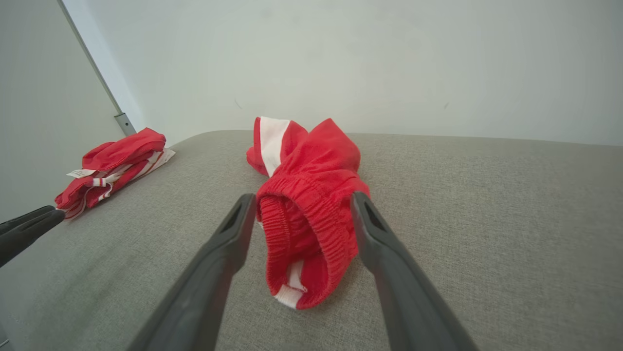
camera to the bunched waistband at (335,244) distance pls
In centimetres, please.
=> Close to 14.7 centimetres.
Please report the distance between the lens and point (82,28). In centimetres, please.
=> Close to 76.9 centimetres.
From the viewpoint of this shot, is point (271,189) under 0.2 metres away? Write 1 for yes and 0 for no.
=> 1
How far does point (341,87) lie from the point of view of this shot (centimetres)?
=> It's 55.9 centimetres away.
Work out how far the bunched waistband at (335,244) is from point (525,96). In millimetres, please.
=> It comes to 495 millimetres.
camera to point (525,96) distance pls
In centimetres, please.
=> I'd estimate 41.3 centimetres.
